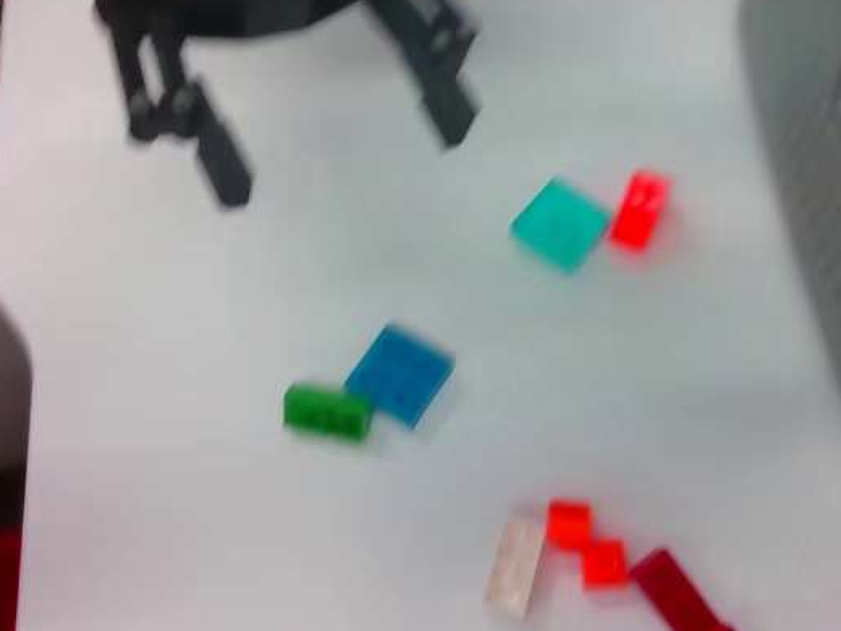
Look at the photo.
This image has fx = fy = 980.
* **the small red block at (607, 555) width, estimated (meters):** 0.015
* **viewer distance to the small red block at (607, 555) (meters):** 0.345
